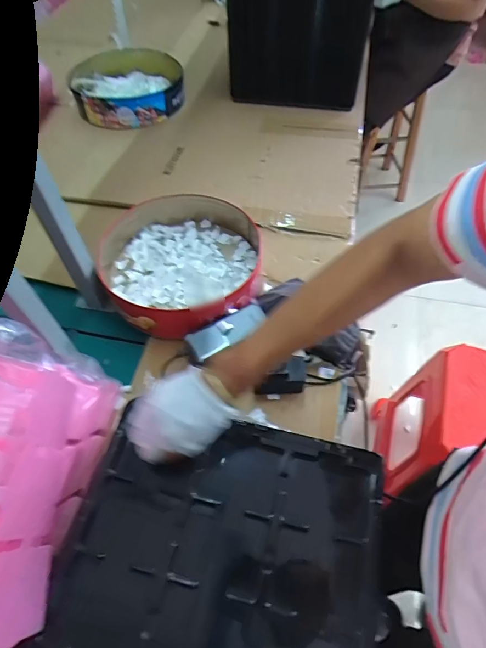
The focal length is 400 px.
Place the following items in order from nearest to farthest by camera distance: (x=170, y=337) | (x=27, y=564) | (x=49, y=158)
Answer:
(x=27, y=564), (x=170, y=337), (x=49, y=158)

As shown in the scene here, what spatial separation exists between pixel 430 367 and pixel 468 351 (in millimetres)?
107

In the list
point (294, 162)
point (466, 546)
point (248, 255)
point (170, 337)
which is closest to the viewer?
point (466, 546)

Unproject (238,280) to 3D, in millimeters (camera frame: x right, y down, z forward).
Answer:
(-8, -77, 700)

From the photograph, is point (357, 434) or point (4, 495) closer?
point (4, 495)

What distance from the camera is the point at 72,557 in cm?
42.9

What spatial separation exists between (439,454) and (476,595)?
523 millimetres

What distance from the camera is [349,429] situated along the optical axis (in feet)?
3.381

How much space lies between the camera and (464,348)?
36.12 inches

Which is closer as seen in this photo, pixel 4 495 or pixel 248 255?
pixel 4 495

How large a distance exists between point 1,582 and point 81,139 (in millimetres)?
1007

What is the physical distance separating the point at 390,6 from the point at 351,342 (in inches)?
48.32

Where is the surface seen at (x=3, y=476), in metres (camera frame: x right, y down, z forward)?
(-0.216, 0.137, 0.360)

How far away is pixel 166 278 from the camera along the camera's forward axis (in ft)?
2.334

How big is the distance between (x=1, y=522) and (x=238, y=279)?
0.478 meters

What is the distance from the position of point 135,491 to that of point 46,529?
103mm

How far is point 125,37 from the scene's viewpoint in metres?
1.209

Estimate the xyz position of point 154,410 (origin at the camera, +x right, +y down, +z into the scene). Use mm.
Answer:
(-99, 97, 449)

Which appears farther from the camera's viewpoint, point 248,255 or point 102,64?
point 102,64

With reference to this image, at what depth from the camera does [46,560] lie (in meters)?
0.405

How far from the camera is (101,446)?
0.567 metres

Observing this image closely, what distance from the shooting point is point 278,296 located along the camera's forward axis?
0.651 meters

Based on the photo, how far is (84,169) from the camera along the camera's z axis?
1.029 metres
